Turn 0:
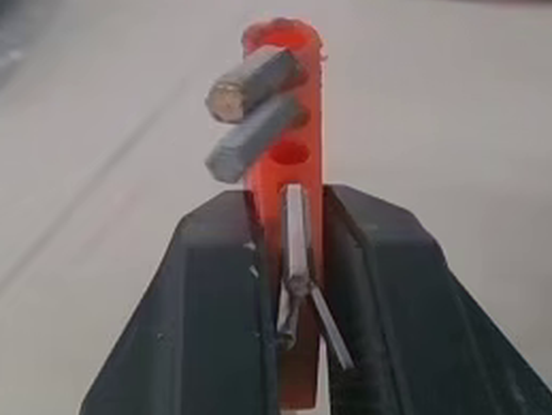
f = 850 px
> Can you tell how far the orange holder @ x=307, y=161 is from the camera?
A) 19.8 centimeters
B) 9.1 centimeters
B
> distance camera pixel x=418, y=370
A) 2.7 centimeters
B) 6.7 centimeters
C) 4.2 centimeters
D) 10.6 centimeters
B
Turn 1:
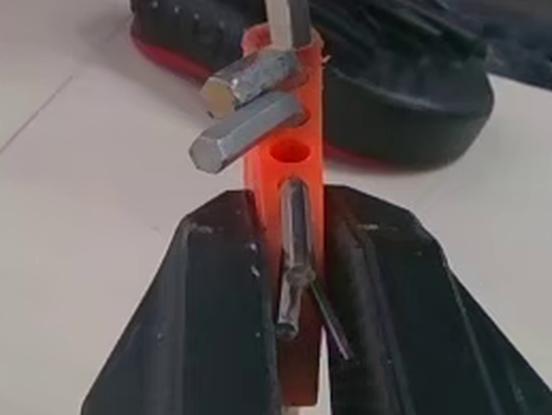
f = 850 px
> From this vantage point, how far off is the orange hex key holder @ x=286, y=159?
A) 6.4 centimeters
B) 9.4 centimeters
B
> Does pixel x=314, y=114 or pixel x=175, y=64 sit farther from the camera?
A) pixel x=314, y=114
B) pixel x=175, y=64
B
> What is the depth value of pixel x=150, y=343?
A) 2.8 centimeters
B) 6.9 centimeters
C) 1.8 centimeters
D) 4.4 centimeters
B
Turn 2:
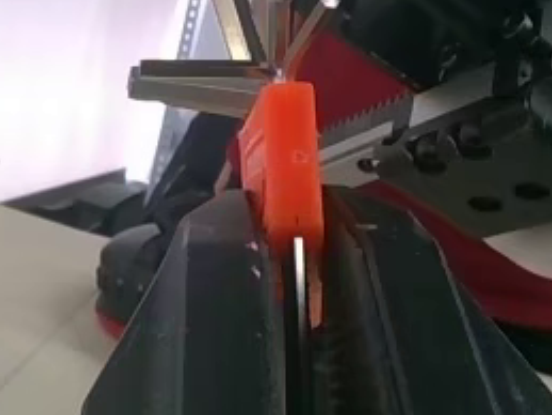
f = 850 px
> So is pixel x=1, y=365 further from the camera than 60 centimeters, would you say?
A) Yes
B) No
B
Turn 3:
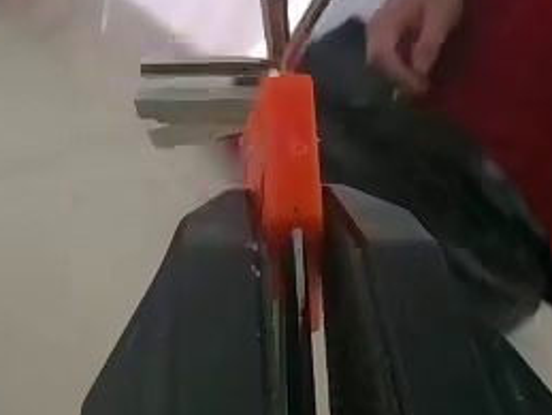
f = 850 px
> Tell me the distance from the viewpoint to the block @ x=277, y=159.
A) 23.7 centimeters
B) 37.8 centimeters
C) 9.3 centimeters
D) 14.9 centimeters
C
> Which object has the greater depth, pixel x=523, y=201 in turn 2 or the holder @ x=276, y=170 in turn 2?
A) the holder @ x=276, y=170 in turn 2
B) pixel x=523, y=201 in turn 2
B
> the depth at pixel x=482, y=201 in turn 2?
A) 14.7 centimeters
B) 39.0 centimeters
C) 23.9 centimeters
A
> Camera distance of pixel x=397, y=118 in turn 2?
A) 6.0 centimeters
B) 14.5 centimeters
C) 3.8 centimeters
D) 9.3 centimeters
B
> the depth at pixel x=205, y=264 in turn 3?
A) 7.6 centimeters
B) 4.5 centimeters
A
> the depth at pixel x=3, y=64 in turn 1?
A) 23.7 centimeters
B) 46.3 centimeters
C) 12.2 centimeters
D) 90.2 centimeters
B
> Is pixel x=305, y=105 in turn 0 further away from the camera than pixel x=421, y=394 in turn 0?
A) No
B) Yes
B
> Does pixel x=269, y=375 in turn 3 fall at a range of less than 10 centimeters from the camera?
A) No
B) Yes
B
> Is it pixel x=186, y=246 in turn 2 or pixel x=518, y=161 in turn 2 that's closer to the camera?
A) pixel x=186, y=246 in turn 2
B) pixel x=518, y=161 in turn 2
A
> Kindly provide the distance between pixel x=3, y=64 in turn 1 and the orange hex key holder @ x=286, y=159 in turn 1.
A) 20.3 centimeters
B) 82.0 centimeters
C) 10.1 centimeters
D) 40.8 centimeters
D
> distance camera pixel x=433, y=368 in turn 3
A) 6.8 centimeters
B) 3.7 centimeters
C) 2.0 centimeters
A
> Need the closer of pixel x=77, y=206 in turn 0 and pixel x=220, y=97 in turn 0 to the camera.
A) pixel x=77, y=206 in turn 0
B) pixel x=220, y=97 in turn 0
B
